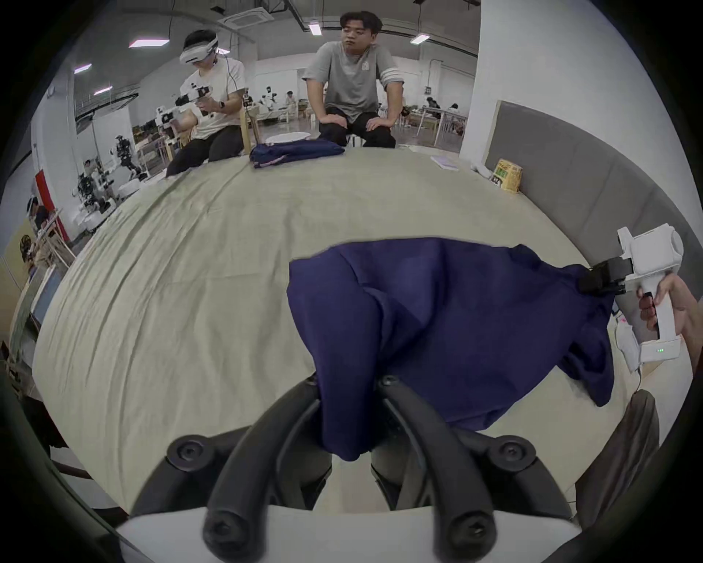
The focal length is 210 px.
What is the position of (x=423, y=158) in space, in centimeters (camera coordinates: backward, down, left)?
(-74.8, -52.4, -30.3)

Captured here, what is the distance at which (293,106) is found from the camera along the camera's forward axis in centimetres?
516.5

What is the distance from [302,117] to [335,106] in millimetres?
6487

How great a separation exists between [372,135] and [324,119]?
263 millimetres

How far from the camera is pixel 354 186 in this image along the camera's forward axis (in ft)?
1.584

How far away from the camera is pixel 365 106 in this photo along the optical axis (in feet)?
3.130

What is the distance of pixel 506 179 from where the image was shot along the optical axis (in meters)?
0.580

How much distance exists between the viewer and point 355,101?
0.916 m

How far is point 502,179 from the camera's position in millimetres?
594

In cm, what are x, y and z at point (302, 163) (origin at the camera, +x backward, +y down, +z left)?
(-60.6, -39.2, 16.3)

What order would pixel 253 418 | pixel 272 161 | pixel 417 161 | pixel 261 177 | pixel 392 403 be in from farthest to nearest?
pixel 417 161, pixel 272 161, pixel 261 177, pixel 253 418, pixel 392 403

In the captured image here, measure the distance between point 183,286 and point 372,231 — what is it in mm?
329

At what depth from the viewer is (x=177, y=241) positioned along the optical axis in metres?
0.332

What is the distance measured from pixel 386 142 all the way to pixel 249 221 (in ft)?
3.028

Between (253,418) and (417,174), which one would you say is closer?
(253,418)

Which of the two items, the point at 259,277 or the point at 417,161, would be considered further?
the point at 417,161

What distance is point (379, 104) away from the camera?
37.55 inches
